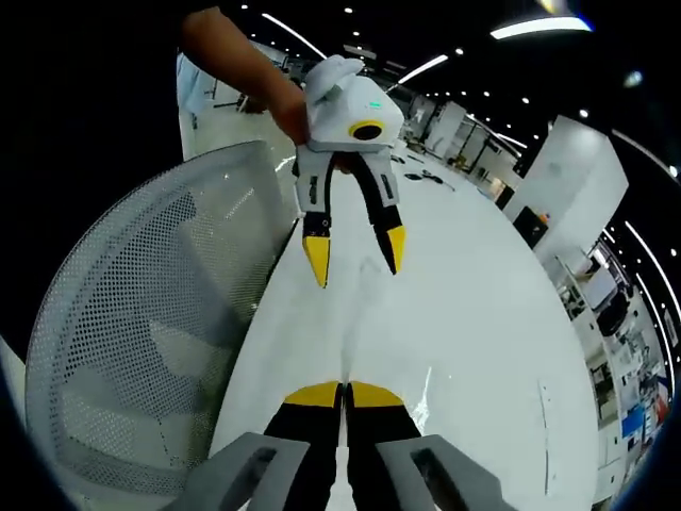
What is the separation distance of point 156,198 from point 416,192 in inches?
30.77

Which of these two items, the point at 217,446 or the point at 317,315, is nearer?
the point at 217,446

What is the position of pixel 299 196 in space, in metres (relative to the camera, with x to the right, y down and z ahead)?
(-0.038, -0.070, 0.190)

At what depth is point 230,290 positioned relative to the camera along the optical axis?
25.2cm

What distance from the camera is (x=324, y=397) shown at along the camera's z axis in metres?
0.089

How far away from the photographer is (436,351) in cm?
30.3

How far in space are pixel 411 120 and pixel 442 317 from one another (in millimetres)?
7010

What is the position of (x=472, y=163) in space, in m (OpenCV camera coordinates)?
(3.827, -3.239, 5.146)

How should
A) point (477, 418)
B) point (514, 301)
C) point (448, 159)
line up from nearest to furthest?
point (477, 418) < point (514, 301) < point (448, 159)

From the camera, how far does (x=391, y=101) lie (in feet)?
0.440

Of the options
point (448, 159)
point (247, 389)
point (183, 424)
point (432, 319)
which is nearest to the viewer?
point (183, 424)

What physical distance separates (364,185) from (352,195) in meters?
0.340

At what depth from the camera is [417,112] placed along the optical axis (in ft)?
16.465

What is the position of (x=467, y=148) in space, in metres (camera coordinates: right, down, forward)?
(3.633, -3.635, 4.982)

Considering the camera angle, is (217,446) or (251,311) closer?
(217,446)

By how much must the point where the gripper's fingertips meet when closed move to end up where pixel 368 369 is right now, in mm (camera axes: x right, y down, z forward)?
(21, 60, 126)

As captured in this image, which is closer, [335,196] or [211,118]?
[335,196]

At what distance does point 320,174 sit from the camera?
0.191m

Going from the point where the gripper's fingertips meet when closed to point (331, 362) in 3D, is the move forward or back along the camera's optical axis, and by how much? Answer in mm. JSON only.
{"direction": "forward", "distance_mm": 118}

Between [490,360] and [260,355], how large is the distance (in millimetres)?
379

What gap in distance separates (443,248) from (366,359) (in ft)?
1.256

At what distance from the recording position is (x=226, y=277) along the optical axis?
24.9 centimetres

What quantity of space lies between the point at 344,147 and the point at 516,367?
0.498m

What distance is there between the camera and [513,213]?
8.019ft

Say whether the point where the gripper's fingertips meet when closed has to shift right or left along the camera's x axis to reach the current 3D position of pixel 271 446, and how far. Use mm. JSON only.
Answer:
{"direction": "left", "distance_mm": 33}

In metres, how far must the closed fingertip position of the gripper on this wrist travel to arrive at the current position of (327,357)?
0.131

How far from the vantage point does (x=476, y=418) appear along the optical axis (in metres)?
0.237
